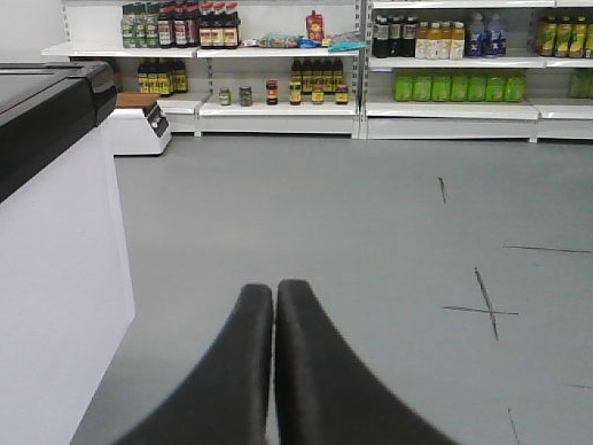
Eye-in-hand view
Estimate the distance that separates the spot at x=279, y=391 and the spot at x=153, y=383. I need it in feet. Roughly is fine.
About 5 ft apart.
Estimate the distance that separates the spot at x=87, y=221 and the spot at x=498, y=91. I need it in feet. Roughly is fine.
About 9 ft apart.
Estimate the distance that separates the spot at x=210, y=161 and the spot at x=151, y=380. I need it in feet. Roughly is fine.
About 5 ft apart.
